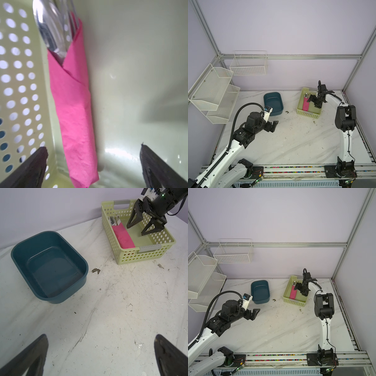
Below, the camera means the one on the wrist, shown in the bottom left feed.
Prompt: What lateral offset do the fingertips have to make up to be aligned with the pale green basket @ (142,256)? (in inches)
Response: 6.0 in right, more or less.

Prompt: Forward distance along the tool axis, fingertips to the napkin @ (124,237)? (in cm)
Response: That'd be 41.6 cm.

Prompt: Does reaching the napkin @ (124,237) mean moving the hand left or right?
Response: From what I can see, right.

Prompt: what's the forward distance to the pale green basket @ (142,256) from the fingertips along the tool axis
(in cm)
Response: About 32.1 cm.

